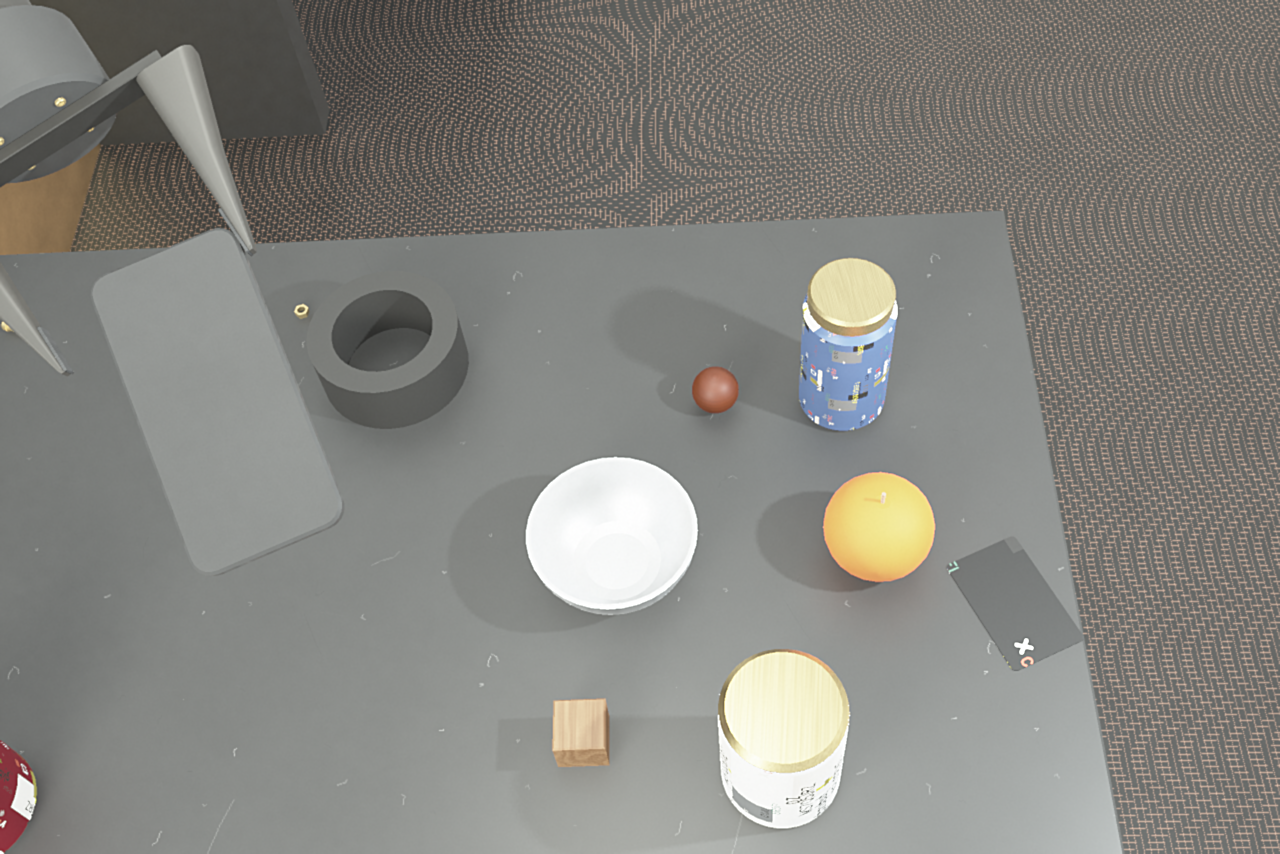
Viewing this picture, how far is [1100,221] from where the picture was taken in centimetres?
225.6

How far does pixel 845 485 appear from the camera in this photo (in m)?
0.916

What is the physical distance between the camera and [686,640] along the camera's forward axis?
921 millimetres

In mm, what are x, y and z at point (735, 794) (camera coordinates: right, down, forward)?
(58, 222, 833)

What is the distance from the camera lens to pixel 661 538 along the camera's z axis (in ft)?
3.133

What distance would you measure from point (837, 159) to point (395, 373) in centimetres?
152.6

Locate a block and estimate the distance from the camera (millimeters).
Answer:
[581,732], 857 millimeters

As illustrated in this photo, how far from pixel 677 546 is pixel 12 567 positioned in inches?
18.85

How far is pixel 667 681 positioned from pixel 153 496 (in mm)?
408

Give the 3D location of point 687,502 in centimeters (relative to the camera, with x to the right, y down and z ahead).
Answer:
(3.2, 5.1, 92.4)

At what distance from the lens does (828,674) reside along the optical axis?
784 mm

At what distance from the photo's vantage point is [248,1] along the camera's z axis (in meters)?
2.234

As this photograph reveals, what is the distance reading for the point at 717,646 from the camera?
0.917 meters

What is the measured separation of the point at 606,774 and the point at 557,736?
0.148ft

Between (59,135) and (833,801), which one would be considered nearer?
(59,135)

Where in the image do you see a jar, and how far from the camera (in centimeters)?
(846, 343), 90.9 centimeters

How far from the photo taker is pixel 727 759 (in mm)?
798

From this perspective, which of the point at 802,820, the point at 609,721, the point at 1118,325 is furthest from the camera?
the point at 1118,325

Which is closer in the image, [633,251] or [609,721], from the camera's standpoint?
[609,721]
